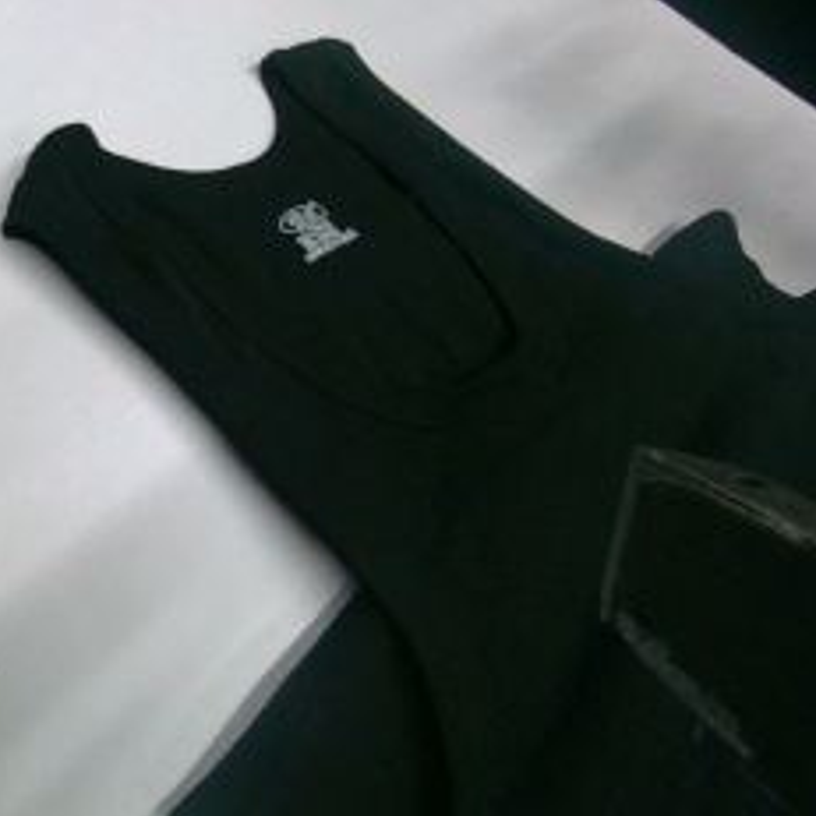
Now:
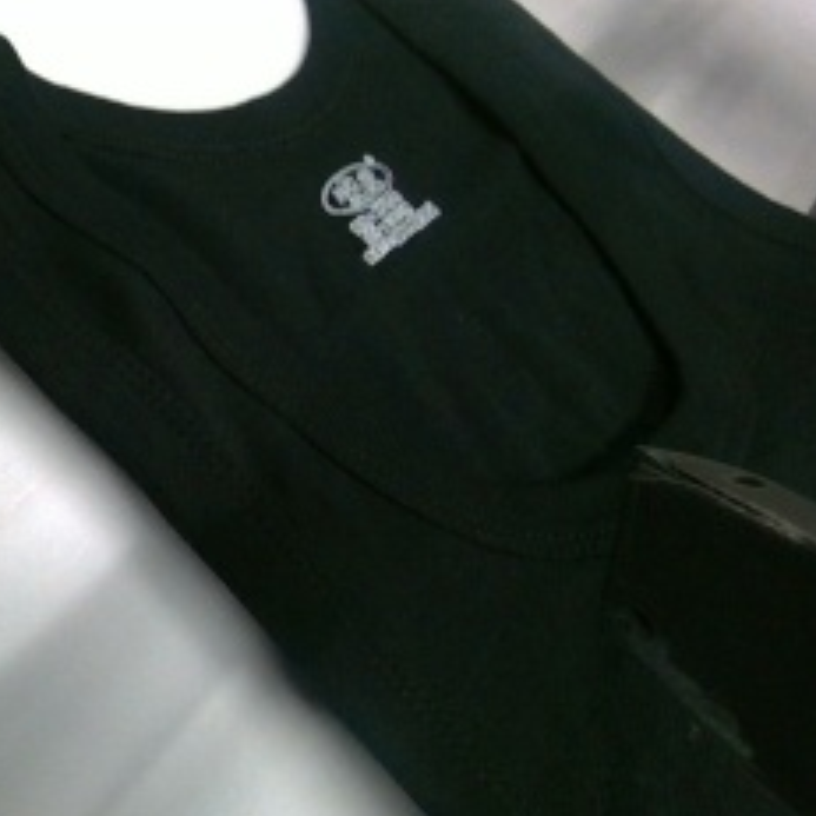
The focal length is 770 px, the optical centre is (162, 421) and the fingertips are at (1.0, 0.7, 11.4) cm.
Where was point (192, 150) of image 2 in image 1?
[198, 193]
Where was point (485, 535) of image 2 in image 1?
[377, 413]
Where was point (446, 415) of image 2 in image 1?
[356, 349]
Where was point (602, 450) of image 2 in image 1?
[461, 374]
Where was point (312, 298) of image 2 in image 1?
[271, 279]
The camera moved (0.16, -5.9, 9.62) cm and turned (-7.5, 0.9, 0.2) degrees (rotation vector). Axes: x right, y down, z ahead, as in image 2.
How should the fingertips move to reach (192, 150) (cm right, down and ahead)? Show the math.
In image 1: (198, 193)
Lens distortion: small
Corrected for the turn = (198, 193) rotated by (7.5, -0.9, -0.2) degrees = (186, 78)
Shift in y = 78 - 150 = -72 px
Pixels from centre = 78 - 421 = -343 px
Depth = (focal length × move down - pixels from centre × move ahead) / shift = (770 × (-5.9) - (-343) × 9.62) / (-72) = (-4543 - (-3299.66)) / (-72) = -1243.34 / (-72) = 17.3 cm
Right of the camera = (x - centre x) × depth / focal length = (192 - 162) × 17.3 / 770 = 0.7 cm
Down from the camera = (y - centre y) × depth / focal length = (150 - 421) × 17.3 / 770 = -6.1 cm
From the fingertips = (right, down, depth) - fingertips = (0.7, -6.1, 17.3) - (1.0, 0.7, 11.4) = (-0.3, -6.8, 5.9) cm
Between the fingers? no
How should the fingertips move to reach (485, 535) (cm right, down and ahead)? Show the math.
In image 1: (377, 413)
Lens distortion: small
Corrected for the turn = (377, 413) rotated by (7.5, -0.9, -0.2) degrees = (366, 311)
Shift in y = 311 - 535 = -224 px
Pixels from centre = 311 - 421 = -110 px
Depth = (focal length × move down - pixels from centre × move ahead) / shift = (770 × (-5.9) - (-110) × 9.62) / (-224) = (-4543 - (-1058.2)) / (-224) = -3484.8 / (-224) = 15.6 cm
Right of the camera = (x - centre x) × depth / focal length = (485 - 162) × 15.6 / 770 = 6.5 cm
Down from the camera = (y - centre y) × depth / focal length = (535 - 421) × 15.6 / 770 = 2.3 cm
From the fingertips = (right, down, depth) - fingertips = (6.5, 2.3, 15.6) - (1.0, 0.7, 11.4) = (5.5, 1.6, 4.2) cm
Between the fingers? no
